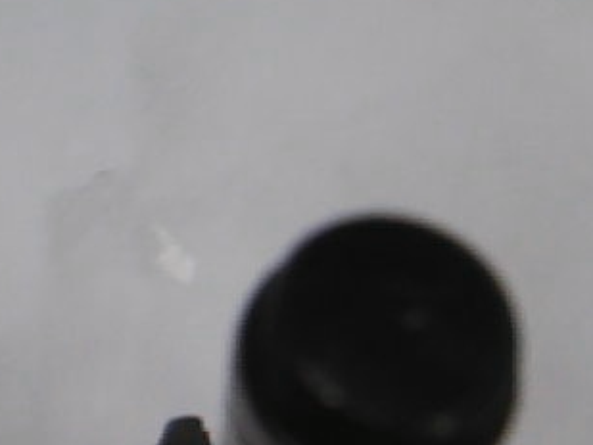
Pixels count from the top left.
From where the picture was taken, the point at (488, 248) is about 17.7 centimeters away.
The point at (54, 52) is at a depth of 20.0 centimeters.
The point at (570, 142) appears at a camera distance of 18.0 centimeters.
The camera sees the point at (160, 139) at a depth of 19.2 centimeters.
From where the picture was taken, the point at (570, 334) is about 17.3 centimeters away.
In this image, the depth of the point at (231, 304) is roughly 18.1 centimeters.
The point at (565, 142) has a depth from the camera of 18.0 centimeters.
